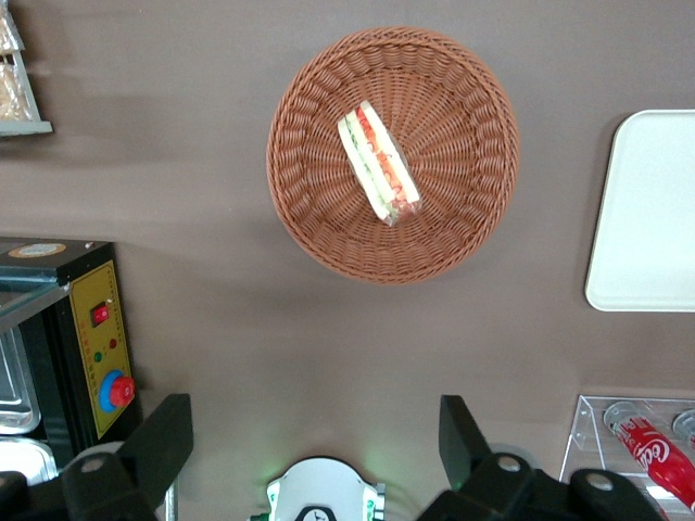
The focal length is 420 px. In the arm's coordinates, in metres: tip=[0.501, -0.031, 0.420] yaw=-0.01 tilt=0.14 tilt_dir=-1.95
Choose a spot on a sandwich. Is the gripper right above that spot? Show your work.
Sandwich: at (378, 163)
Spot straight below the gripper: (355, 213)
Error right in the picture: about 0.028 m
Error up in the picture: about 0.068 m
Picture right, in the arm's axes = (cos(yaw), sin(yaw)) = (cos(-0.01), sin(-0.01)) = (1.000, -0.010)
Picture up, in the arm's axes = (-sin(yaw), cos(yaw)) = (0.010, 1.000)
Move = error right * picture right + error up * picture up = 0.028 * (1.000, -0.010) + 0.068 * (0.010, 1.000) = (0.029, 0.068) m
Target = tip + move = (0.501, -0.031) + (0.029, 0.068) = (0.530, 0.037) m
Length of the move = sqrt(0.029^2 + 0.068^2) = 0.074 m
Lined up (within 0.02 m)? 0.074 >= 0.02, so no
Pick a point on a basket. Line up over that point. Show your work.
Basket: at (456, 195)
Spot straight below the gripper: (355, 213)
Error right in the picture: about 0.131 m
Error up in the picture: about 0.021 m
Picture right, in the arm's axes = (cos(yaw), sin(yaw)) = (cos(-0.01), sin(-0.01)) = (1.000, -0.010)
Picture up, in the arm's axes = (-sin(yaw), cos(yaw)) = (0.010, 1.000)
Move = error right * picture right + error up * picture up = 0.131 * (1.000, -0.010) + 0.021 * (0.010, 1.000) = (0.131, 0.020) m
Target = tip + move = (0.501, -0.031) + (0.131, 0.020) = (0.632, -0.011) m
Length of the move = sqrt(0.131^2 + 0.020^2) = 0.133 m
Lined up to begin with (within 0.02 m)? 0.133 >= 0.02, so no
